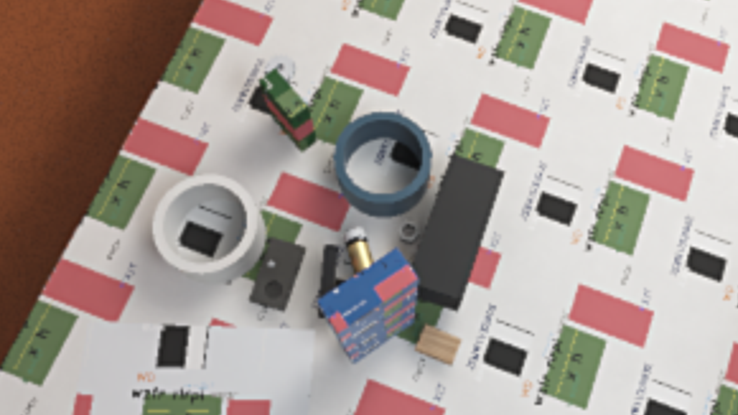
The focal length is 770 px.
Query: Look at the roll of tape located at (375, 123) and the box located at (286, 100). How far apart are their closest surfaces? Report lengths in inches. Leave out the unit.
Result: 1.1
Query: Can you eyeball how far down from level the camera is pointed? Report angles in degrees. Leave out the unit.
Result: 72
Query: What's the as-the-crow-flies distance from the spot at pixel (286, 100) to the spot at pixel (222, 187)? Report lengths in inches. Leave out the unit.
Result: 4.0
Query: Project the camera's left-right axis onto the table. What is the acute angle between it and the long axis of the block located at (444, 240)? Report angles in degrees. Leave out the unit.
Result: 70
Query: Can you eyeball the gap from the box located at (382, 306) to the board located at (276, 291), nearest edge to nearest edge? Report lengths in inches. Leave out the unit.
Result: 2.3
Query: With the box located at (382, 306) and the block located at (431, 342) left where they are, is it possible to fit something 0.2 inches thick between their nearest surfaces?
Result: yep
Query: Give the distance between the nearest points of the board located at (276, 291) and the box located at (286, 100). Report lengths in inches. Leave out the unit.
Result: 3.7
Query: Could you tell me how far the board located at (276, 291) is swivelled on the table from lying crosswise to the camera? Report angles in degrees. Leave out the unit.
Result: 73
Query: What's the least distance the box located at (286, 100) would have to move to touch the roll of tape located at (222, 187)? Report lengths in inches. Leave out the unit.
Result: 2.8
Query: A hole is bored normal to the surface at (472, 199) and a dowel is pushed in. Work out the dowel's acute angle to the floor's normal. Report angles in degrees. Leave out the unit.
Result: 0
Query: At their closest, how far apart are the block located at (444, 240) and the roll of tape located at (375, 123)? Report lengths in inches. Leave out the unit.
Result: 0.6
